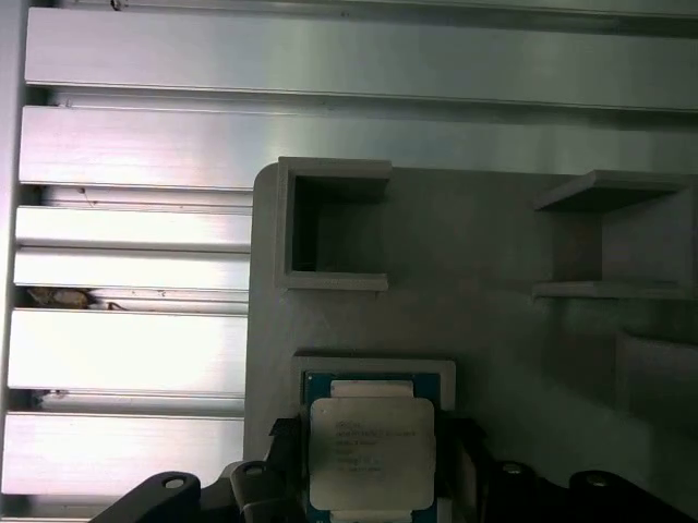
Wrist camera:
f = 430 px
Question: depth check: the cpu seen at x=374, y=448 beyond the surface at x=63, y=168?
Answer: Nope

Question: I'd like the distance from the camera to the surface at x=322, y=349. Answer in a sentence.
Answer: I'd say 16.0 cm.

Question: distance from camera to the surface at x=462, y=262? Tell me briefly.
Answer: Maybe 16.4 cm.

Question: How far off is the surface at x=644, y=313 from whoever took this picture? Answer in a sentence.
Answer: It's roughly 16.5 cm from the lens.

Question: distance camera the surface at x=68, y=360
Answer in a sentence.
Answer: The camera is 16.6 cm from the surface at x=68, y=360.

Question: How far from the cpu seen at x=374, y=448 is the surface at x=314, y=74? Tell me briefly.
Answer: Somewhere around 14.3 cm.

